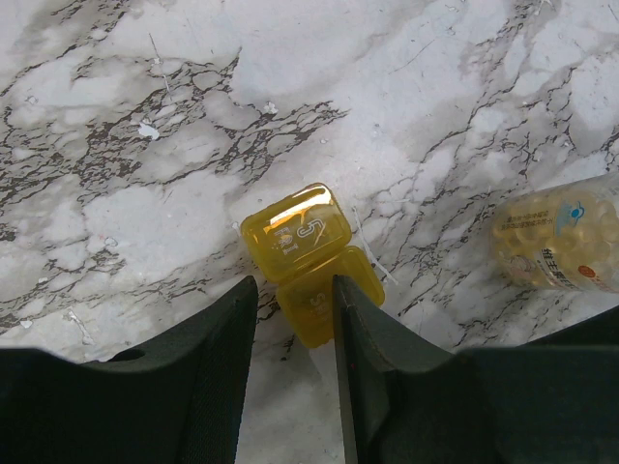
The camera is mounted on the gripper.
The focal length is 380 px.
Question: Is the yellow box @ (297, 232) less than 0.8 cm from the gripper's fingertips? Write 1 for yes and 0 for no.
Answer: 0

